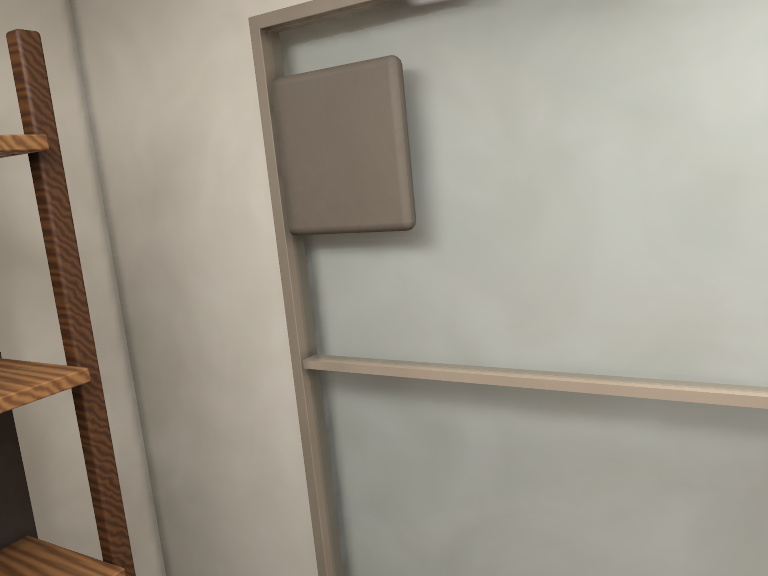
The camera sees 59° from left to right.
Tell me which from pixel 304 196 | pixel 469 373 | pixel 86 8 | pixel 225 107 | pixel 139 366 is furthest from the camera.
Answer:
pixel 139 366

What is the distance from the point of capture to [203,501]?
7.949ft

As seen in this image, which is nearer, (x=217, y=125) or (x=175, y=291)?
(x=217, y=125)

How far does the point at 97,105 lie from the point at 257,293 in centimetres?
88.6

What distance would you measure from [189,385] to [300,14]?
129.8cm

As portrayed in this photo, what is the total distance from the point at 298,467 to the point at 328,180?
37.20 inches

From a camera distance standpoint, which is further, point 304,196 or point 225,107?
point 225,107

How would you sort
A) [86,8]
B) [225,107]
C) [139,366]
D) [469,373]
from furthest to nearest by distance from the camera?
1. [139,366]
2. [86,8]
3. [225,107]
4. [469,373]

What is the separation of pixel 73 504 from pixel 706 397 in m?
2.00

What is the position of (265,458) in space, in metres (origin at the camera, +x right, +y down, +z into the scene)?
(-0.388, 0.558, 2.216)

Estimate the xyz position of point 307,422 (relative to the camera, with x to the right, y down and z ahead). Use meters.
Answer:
(-0.218, 0.382, 1.926)

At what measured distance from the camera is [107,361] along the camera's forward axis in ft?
7.87

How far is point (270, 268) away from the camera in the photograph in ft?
6.70

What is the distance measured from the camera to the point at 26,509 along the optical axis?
1.90 m

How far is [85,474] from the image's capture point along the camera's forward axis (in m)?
2.33

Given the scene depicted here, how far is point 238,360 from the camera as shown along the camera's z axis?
2.19m

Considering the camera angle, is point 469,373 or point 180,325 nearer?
point 469,373

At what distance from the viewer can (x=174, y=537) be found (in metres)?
2.55

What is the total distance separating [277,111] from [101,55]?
85.0 cm

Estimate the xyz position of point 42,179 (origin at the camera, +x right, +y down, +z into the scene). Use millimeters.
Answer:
(-781, -248, 1550)

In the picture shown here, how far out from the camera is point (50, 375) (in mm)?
1558

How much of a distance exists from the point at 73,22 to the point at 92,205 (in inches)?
24.07

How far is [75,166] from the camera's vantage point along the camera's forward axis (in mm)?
2288
